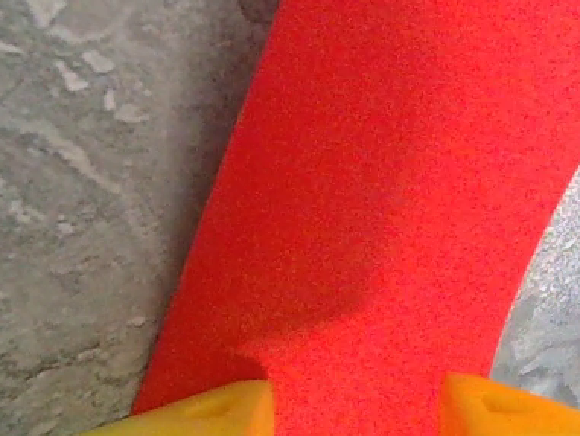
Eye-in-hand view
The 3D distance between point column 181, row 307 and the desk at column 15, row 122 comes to 0.031 metres.
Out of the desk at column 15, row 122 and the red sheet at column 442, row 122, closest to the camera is the desk.
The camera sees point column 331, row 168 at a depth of 0.083 metres.
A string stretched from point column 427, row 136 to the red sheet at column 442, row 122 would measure 0.004 metres.
